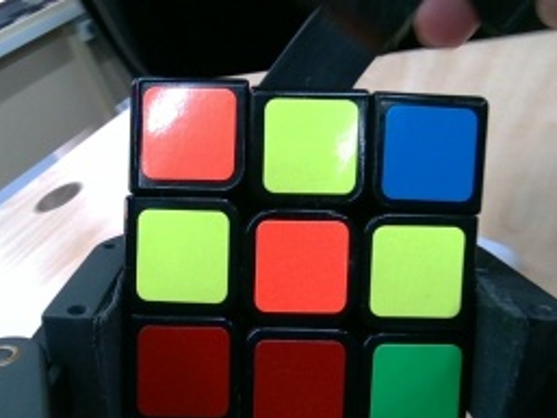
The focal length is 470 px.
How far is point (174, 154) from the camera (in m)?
0.08
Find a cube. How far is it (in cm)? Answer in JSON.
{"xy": [302, 265], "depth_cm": 7.9}
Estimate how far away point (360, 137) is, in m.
0.08
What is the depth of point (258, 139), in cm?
7.9
